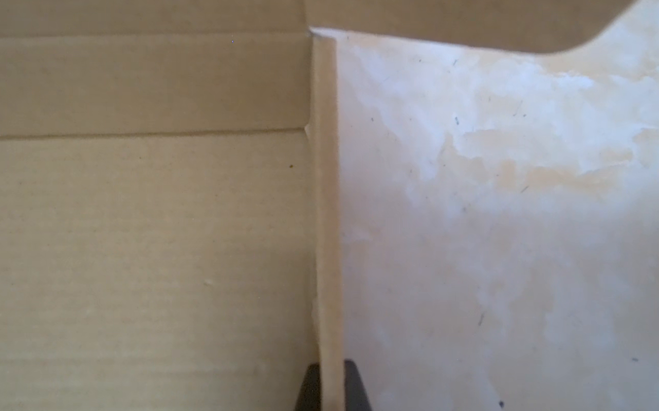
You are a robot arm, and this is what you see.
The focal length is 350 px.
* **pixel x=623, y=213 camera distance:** 14.1 cm
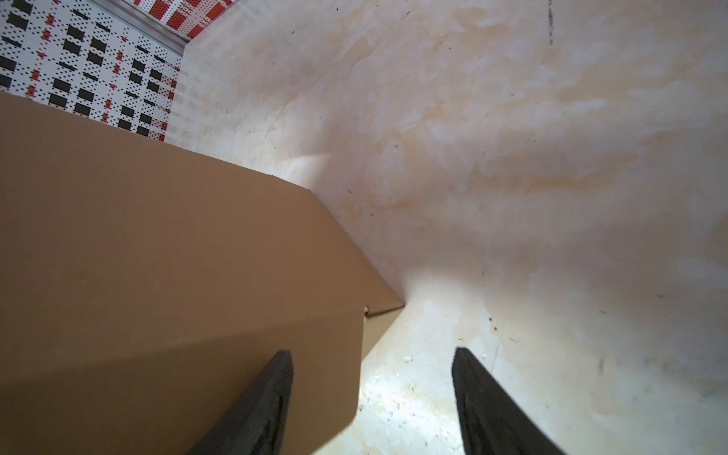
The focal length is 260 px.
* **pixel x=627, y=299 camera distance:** 12.4 cm
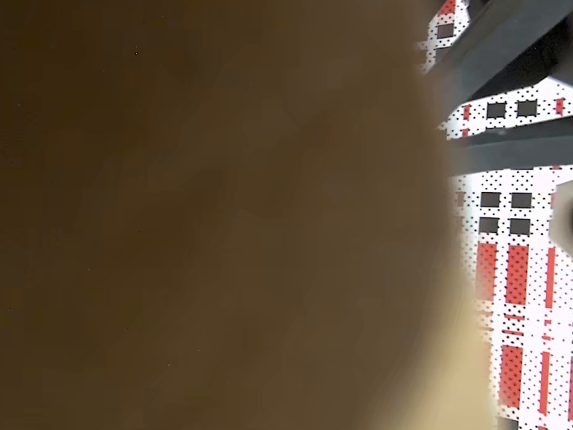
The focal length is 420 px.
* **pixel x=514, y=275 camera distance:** 54.0 cm
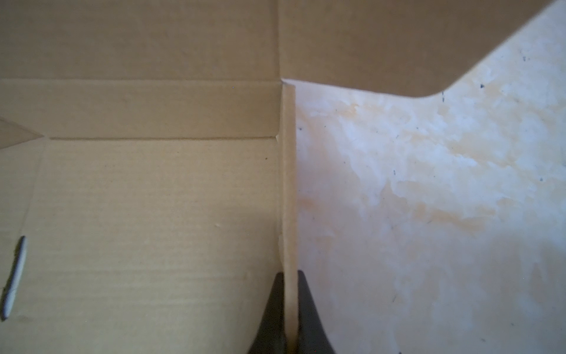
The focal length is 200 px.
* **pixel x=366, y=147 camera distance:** 14.2 cm
